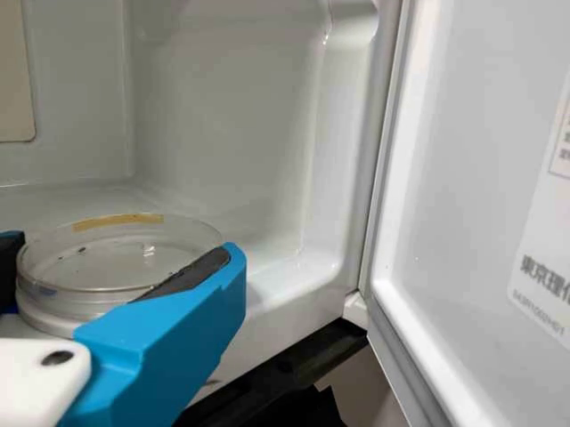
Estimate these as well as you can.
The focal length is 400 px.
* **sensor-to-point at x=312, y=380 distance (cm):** 16
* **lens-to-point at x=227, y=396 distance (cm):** 14
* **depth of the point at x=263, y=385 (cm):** 15
